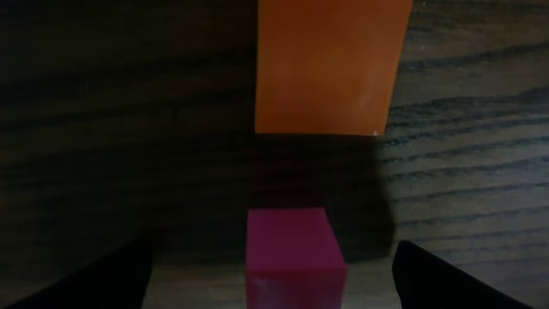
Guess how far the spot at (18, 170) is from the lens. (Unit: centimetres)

Approx. 8.2 centimetres

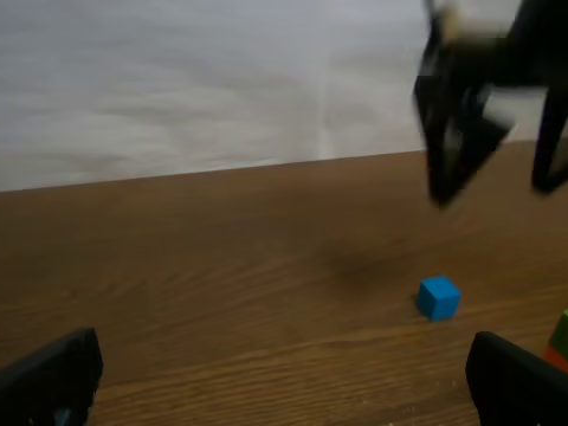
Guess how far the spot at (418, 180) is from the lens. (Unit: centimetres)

Approx. 61.9 centimetres

